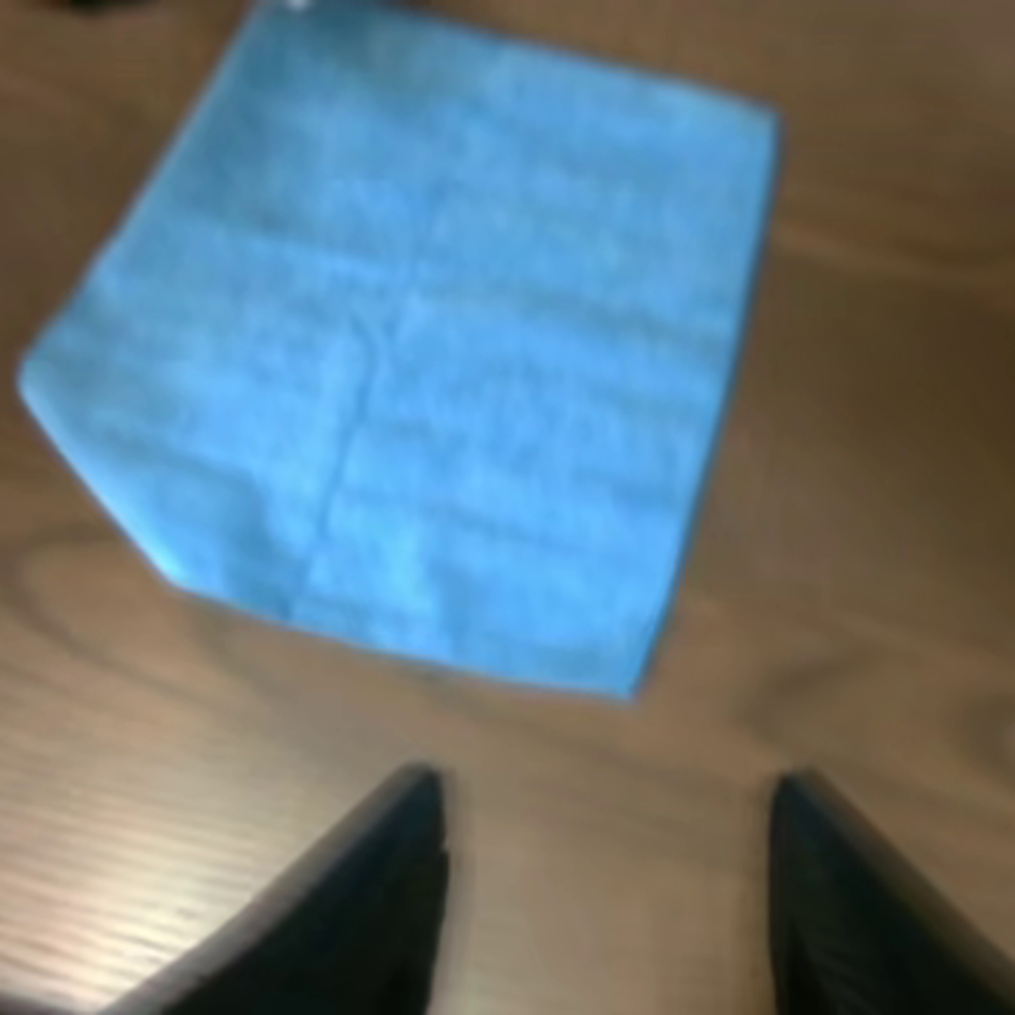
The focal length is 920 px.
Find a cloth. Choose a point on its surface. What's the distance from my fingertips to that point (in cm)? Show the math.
Where the fingertips would meet: at (601, 840), depth ≈ 9.5 cm
Cloth: at (376, 367), depth ≈ 41.3 cm
Forward = object depth - fingertip depth = 41.3 - 9.5 = 31.8 cm
Right of the fingertips ≈ -10.2 cm
Down from the fingertips ≈ -9.6 cm
Straight-line distance = √(forward² + right² + down²) = √(31.8² + (-10.2)² + (-9.6)²) = 34.7 cm
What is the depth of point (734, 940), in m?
0.36
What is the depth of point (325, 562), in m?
0.39
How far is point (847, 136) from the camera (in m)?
0.45
